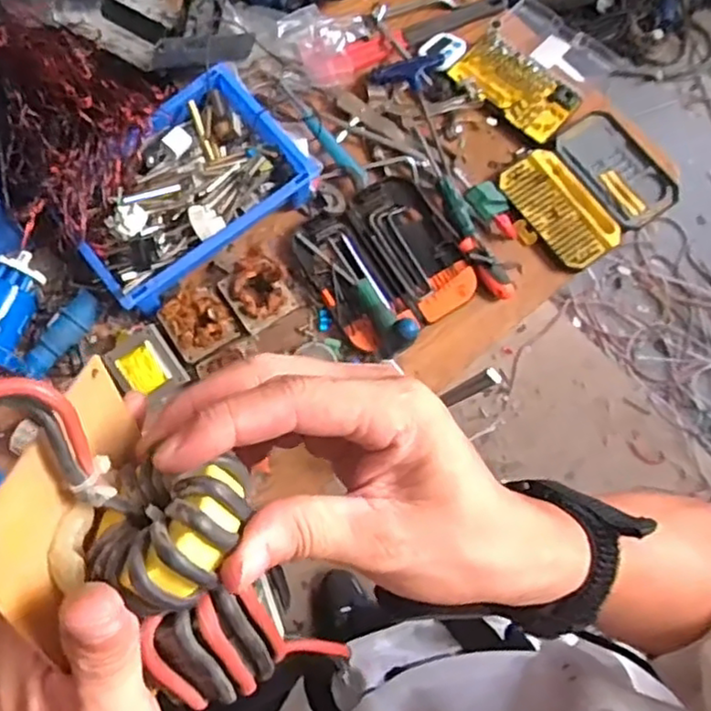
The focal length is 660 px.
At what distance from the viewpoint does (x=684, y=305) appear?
1.920 m

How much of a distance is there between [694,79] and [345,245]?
74.47 inches

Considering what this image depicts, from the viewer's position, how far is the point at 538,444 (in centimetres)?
164.1

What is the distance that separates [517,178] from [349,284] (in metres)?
0.315

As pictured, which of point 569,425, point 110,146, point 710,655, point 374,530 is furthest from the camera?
point 569,425

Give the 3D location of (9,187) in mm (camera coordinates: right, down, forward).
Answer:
(-402, -195, 728)

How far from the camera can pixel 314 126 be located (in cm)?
94.0

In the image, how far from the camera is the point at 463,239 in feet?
3.097

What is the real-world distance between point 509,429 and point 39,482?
60.54 inches

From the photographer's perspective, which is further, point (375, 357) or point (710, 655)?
point (375, 357)

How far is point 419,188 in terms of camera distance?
965 millimetres

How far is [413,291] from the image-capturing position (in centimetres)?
91.9

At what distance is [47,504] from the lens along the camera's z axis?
7.73 inches

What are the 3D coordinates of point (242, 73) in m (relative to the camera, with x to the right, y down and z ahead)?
(-0.171, -0.428, 0.958)

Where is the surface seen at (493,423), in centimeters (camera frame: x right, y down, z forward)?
(33.6, 16.4, 165.7)

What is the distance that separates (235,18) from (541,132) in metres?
0.500

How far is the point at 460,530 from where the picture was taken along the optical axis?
0.223 metres

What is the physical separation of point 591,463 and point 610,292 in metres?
0.507

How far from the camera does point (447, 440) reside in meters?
0.223

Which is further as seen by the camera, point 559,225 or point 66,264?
point 559,225

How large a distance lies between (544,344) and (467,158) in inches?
32.96

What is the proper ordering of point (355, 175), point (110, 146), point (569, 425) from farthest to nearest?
point (569, 425) → point (355, 175) → point (110, 146)

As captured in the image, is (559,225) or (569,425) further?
(569,425)
